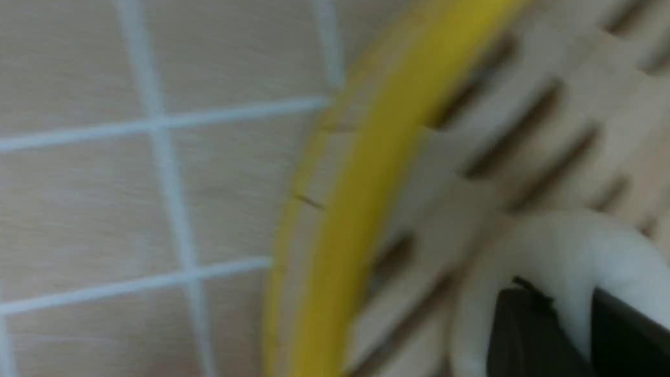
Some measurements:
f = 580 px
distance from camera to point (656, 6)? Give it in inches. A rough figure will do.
Around 5 in

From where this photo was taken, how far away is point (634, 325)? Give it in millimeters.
Around 98 mm

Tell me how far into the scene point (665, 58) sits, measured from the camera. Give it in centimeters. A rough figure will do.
Around 14 cm

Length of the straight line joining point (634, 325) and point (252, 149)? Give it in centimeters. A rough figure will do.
Around 10 cm

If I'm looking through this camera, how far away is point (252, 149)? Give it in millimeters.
Around 152 mm

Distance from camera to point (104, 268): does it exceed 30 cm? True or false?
False

